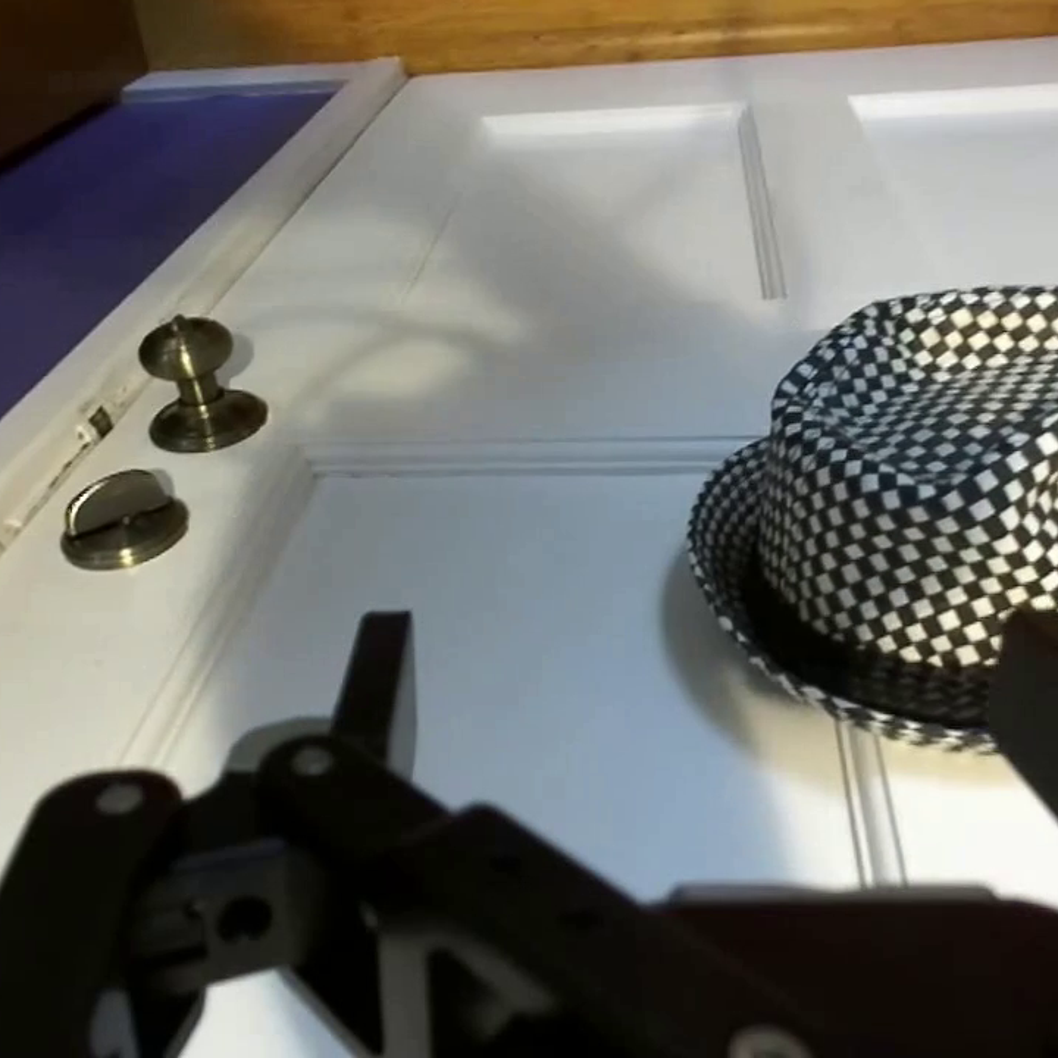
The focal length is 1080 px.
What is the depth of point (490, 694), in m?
0.452
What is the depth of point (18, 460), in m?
0.587
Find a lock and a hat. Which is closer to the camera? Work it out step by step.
Lock: pixel (124, 523), depth ≈ 54.1 cm
Hat: pixel (1008, 469), depth ≈ 35.9 cm
Comparison: 35.9 < 54.1
Answer: hat
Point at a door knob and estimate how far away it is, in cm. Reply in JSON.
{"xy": [196, 382], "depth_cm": 61.6}
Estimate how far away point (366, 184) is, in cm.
104.3
